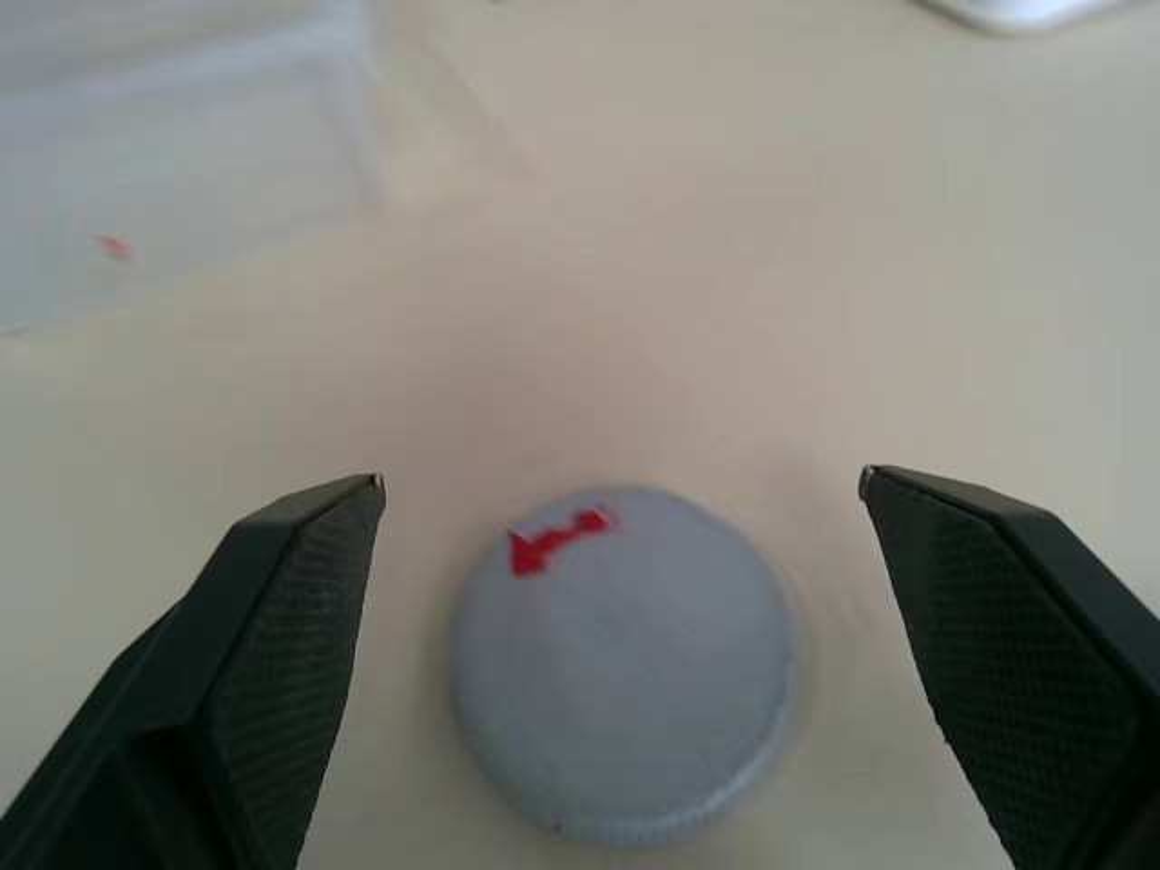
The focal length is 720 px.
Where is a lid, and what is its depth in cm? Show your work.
Pixel: (622, 660)
Edge pixels: (495, 543), (748, 784)
Apparent span = sqrt((748 - 495)**2 + (784 - 543)**2) = 349 px
True span ~ 4.9 cm
Distance = focal length * true span / apparent span = 720 * 4.9 / 349 = 10.1 cm
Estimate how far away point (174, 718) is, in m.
0.055
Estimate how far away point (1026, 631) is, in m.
0.066
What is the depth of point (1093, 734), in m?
0.059
